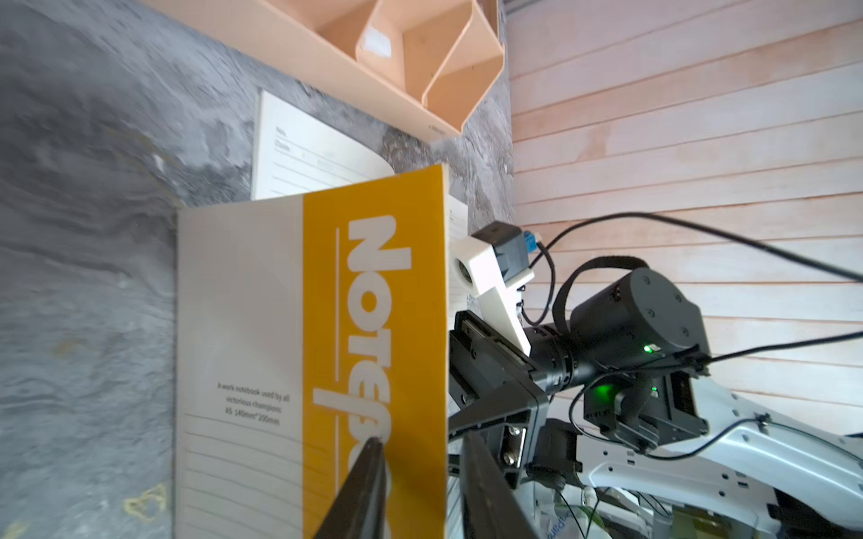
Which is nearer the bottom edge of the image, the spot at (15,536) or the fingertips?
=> The spot at (15,536).
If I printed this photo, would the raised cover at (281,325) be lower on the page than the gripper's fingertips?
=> No.
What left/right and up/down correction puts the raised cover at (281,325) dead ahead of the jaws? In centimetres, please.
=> 5.3 centimeters to the left and 2.1 centimeters up.
